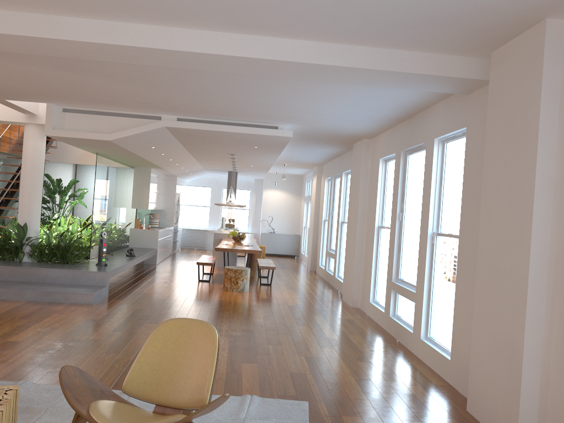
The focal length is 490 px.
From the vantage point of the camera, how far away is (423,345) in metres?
5.09

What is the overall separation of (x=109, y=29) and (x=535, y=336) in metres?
3.71

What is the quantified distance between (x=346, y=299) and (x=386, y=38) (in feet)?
17.4

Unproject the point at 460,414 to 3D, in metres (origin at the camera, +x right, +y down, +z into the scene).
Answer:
(1.36, 1.55, 3.72)

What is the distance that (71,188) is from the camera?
11.0 metres

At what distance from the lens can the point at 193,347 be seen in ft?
9.62

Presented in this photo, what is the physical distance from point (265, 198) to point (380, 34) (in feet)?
42.1

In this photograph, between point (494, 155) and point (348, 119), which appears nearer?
point (494, 155)

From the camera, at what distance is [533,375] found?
3.13 m

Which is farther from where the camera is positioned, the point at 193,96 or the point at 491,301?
the point at 193,96

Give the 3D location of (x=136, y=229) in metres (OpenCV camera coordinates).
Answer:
(-3.44, 0.42, 11.54)

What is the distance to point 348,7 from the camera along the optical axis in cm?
317

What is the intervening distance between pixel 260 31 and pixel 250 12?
0.33 metres

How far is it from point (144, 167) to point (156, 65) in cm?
747

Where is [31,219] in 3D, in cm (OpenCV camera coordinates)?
(-401, 13, 782)

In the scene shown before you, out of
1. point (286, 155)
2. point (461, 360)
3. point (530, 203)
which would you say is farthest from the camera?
point (286, 155)

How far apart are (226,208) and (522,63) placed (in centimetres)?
1401

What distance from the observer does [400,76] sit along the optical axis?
13.2ft

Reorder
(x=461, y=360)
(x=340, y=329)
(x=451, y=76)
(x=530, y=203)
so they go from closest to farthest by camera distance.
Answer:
(x=530, y=203) < (x=451, y=76) < (x=461, y=360) < (x=340, y=329)

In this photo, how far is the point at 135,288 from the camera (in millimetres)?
8168

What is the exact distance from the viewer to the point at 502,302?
3413mm

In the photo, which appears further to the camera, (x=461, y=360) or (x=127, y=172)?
(x=127, y=172)

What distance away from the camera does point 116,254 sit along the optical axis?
980cm
